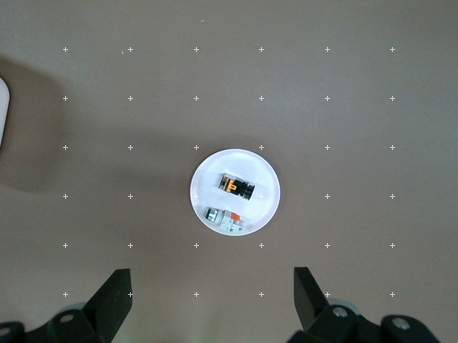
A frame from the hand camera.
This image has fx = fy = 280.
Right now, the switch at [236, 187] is 39.0 cm from the gripper tips.
